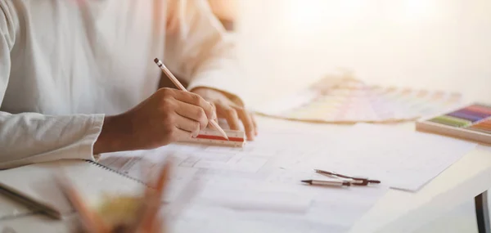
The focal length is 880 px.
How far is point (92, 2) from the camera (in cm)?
144.1
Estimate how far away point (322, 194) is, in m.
1.160
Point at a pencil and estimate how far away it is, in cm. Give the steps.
Location: (184, 89)
Endpoints: (155, 59), (227, 139)
Size in the image = sqrt((227 - 155)**2 + (139 - 59)**2) = 108 px
Real size ~ 16.0 cm
Distance from the camera = focal length * real size / size in the image = 880 * 16.0 / 108 = 130.4 cm
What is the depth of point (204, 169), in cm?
124.8
